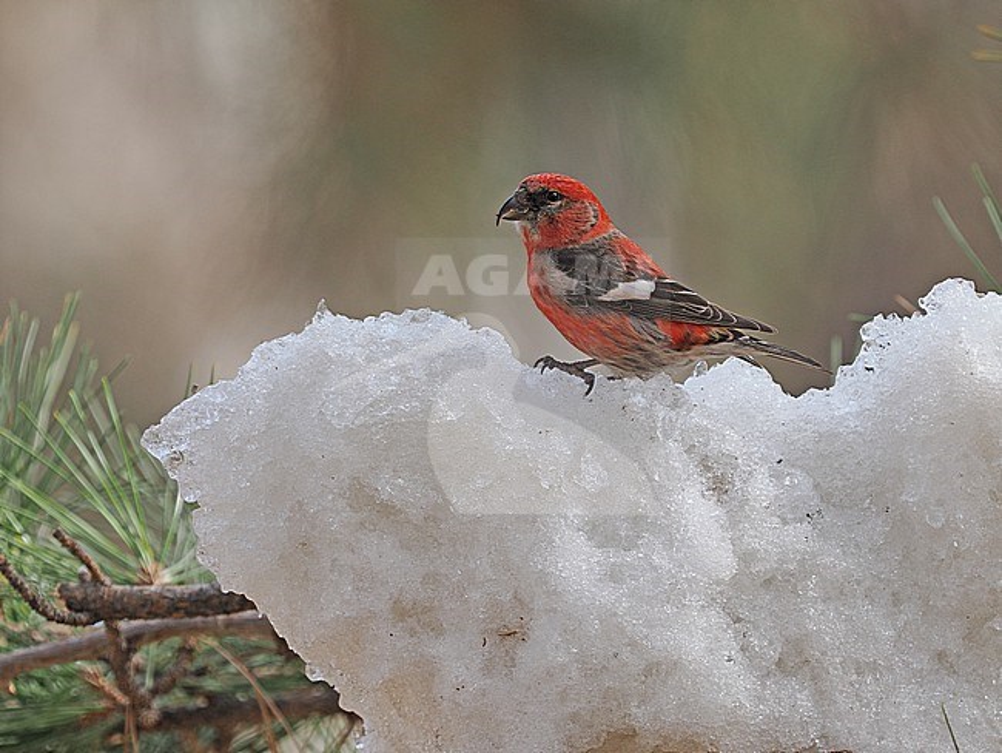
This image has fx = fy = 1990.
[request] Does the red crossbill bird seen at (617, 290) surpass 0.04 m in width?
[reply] yep
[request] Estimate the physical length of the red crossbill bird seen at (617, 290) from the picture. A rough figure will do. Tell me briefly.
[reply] My estimate is 0.16 m.
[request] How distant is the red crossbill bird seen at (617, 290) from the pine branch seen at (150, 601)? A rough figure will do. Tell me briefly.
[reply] Roughly 0.25 m.
